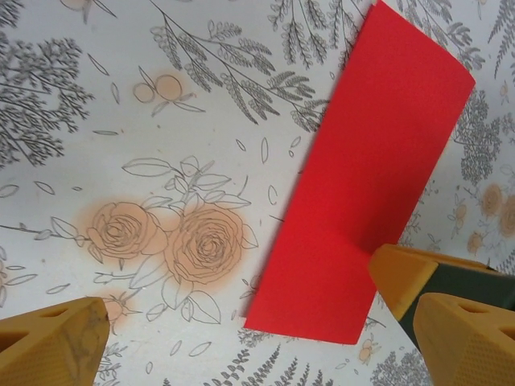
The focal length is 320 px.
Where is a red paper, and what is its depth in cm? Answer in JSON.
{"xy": [403, 90], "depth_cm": 20.0}
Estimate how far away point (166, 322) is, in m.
0.158
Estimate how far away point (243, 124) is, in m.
0.159
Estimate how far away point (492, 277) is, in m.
0.145
